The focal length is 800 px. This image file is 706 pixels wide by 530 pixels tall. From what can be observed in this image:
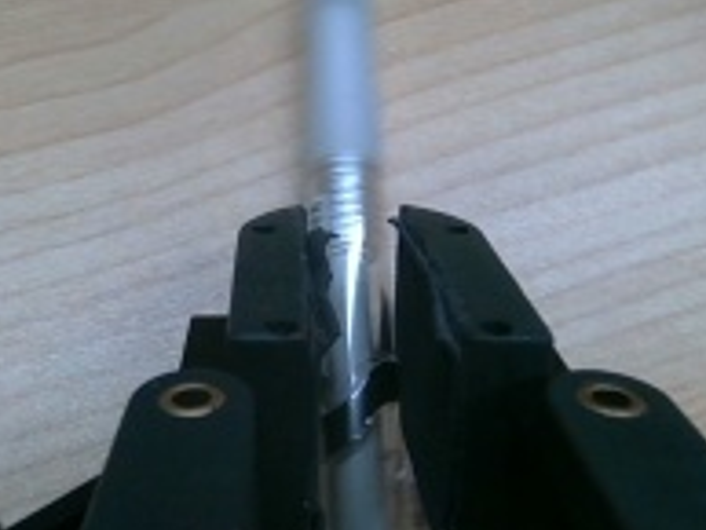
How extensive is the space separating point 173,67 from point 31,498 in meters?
0.073

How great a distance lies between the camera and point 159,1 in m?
0.139

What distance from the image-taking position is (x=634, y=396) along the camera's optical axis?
2.90 inches

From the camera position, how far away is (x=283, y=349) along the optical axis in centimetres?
7.5

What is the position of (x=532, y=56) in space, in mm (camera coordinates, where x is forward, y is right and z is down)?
(141, 31, -36)

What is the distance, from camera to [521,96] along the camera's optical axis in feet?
0.448

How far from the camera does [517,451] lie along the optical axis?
3.06 inches

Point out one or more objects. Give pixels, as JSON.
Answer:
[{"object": "clear pen", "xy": [342, 67]}]

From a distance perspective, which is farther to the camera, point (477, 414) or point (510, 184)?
point (510, 184)

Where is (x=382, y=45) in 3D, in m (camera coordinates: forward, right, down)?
(0.139, 0.005, -0.038)

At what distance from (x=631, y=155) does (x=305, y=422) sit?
8.2 cm

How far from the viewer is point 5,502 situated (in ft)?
0.326

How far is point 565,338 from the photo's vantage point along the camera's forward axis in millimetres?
118

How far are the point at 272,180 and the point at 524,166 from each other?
4.1 centimetres

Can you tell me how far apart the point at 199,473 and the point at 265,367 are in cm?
1.6

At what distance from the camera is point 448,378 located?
7.7 cm

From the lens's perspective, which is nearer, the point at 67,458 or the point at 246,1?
the point at 67,458

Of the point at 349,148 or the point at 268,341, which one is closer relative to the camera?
the point at 268,341
